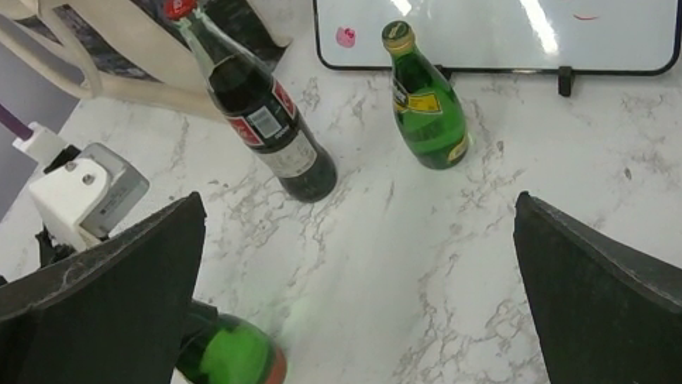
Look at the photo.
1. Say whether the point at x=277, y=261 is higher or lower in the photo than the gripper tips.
Lower.
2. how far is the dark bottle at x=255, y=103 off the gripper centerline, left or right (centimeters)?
Left by 9.4 cm.
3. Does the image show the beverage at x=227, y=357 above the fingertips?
Nope.
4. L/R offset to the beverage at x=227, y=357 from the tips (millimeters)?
Left by 110 mm.
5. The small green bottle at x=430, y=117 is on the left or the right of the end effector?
Right.
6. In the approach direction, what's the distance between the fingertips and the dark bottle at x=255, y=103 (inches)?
Roughly 10.5 in.
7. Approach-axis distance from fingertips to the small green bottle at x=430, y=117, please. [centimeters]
Roughly 27.6 cm.
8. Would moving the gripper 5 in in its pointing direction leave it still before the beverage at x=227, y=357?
Nope.
